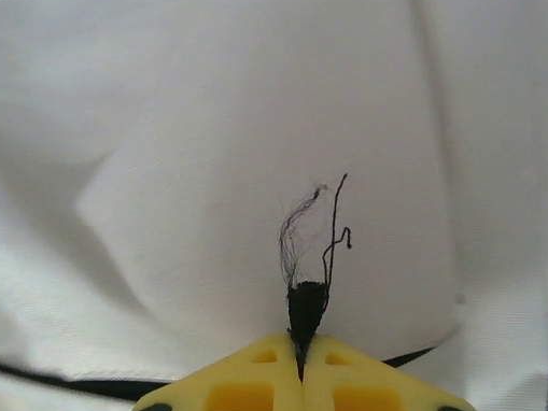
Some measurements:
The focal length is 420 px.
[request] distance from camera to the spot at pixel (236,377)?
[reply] approximately 73mm
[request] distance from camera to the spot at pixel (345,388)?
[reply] approximately 70mm
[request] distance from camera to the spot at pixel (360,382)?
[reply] approximately 71mm
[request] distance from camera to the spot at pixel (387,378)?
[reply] approximately 71mm
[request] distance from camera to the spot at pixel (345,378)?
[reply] approximately 71mm
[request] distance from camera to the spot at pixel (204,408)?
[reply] approximately 65mm
